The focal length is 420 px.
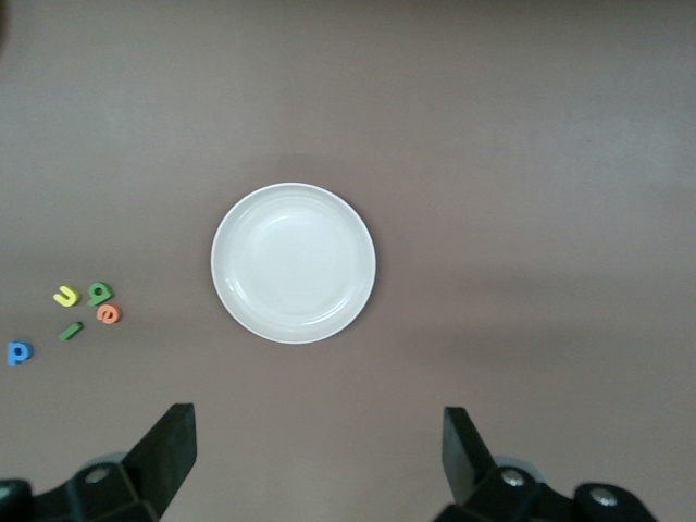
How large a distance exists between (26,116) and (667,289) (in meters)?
0.830

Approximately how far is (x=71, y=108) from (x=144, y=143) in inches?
3.74

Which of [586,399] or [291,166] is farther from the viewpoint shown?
[586,399]

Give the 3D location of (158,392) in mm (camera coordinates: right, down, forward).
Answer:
(-261, 176, 568)

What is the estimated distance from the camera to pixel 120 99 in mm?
501

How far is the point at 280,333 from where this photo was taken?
535mm

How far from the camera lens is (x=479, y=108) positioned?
1.646ft

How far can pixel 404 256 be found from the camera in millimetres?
533

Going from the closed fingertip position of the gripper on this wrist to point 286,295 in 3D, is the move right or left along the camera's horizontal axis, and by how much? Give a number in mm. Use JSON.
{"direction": "left", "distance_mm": 71}

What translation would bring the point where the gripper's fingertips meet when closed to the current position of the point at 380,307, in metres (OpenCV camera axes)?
(0.049, -0.002, 0.381)

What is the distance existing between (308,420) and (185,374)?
177 millimetres

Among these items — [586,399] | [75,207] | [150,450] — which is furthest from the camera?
[586,399]

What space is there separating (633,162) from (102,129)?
0.650 m

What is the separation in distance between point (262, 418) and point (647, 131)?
61.1cm

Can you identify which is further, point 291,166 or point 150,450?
point 291,166

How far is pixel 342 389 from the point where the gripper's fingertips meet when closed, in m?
0.416

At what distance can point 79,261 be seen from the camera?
536mm

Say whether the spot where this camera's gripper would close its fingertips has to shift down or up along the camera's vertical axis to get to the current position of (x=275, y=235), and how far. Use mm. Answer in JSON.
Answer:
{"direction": "up", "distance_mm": 94}

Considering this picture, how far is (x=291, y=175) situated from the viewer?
516 mm

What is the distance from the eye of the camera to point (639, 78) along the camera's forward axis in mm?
495

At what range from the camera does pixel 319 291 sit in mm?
537

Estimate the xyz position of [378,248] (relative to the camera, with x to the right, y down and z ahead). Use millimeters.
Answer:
(36, -18, 531)

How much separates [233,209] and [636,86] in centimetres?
50.1

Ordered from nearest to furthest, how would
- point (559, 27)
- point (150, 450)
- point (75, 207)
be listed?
point (150, 450) < point (559, 27) < point (75, 207)

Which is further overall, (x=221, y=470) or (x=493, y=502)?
(x=221, y=470)

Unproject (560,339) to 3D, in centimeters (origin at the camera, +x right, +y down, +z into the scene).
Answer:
(27.6, 10.2, 55.1)

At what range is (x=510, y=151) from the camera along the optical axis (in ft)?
1.674
